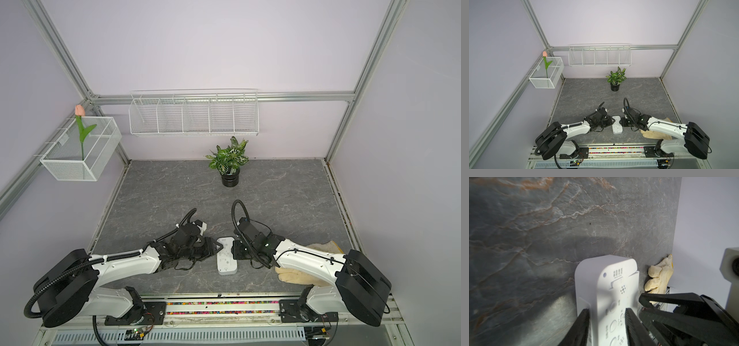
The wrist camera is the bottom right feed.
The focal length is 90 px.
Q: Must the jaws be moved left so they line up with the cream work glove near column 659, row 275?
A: no
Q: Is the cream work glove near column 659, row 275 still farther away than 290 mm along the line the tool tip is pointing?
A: no
